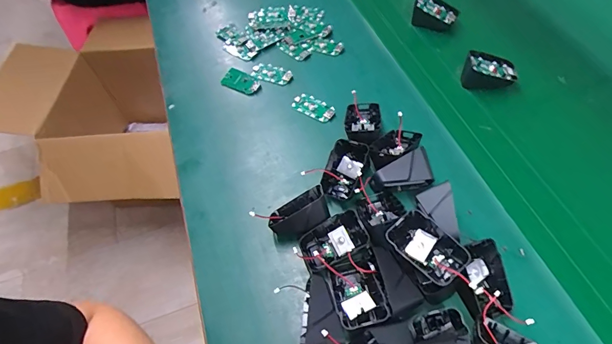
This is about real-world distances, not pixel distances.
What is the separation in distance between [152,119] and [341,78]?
1120 millimetres

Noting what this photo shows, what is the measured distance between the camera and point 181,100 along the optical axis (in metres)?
0.561

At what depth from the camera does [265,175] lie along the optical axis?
472mm

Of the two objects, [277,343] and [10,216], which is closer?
[277,343]

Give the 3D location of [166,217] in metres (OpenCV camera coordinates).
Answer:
(-0.483, 0.158, 1.291)

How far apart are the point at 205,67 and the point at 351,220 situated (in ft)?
1.197

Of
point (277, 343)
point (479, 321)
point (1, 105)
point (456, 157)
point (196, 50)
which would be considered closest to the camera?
point (479, 321)

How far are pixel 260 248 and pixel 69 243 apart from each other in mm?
1241

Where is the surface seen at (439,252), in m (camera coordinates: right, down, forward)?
(0.127, 0.077, 0.356)

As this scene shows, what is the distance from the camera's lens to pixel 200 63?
1.994ft

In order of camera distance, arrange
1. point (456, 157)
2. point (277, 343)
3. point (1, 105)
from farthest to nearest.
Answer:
point (1, 105) → point (456, 157) → point (277, 343)

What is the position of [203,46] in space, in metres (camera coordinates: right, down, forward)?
(-0.174, -0.214, 0.636)

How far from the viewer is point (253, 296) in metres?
0.392

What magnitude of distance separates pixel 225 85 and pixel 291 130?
13.8 cm

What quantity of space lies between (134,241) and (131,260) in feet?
0.218

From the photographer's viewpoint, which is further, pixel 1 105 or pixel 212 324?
pixel 1 105

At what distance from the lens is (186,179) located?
0.486 meters

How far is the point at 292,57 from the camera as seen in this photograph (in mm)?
595

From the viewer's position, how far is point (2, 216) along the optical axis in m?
1.369

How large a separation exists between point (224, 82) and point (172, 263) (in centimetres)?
86.1

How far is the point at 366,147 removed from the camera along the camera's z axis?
16.88 inches

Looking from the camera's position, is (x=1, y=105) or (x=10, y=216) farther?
(x=10, y=216)

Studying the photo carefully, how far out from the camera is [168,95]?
560 millimetres
